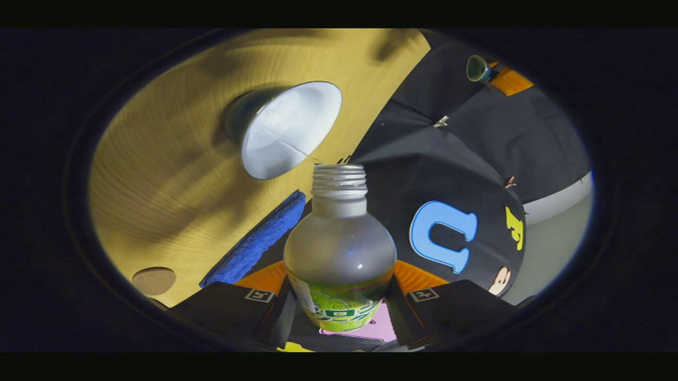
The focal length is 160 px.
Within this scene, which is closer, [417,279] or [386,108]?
[417,279]

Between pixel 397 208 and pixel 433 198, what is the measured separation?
0.479ft

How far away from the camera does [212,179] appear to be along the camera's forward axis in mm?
107

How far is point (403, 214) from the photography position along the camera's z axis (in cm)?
54.4

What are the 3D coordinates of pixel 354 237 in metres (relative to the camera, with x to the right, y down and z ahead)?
(0.008, 0.020, 0.082)

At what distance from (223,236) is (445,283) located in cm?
24.8

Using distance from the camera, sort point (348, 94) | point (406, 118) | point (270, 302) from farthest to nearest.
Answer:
point (406, 118), point (348, 94), point (270, 302)

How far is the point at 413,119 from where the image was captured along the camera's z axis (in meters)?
0.52

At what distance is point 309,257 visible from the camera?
0.258ft

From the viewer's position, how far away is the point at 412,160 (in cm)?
53.5

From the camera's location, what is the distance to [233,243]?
20.4 cm

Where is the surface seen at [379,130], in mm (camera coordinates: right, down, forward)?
(162, -333, 573)

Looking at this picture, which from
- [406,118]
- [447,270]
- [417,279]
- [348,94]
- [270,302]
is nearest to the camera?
[270,302]

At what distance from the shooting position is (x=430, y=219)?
1.549 feet

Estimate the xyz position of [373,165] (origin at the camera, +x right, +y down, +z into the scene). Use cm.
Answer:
(13.0, -16.4, 58.6)

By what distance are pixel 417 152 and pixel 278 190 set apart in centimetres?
52.1

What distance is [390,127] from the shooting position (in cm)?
55.9

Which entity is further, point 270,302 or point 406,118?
point 406,118

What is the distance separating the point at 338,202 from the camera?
0.281ft

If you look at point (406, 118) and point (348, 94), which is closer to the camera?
point (348, 94)

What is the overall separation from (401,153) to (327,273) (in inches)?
23.27

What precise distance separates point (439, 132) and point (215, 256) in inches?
31.05

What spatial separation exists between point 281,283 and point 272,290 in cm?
1.2
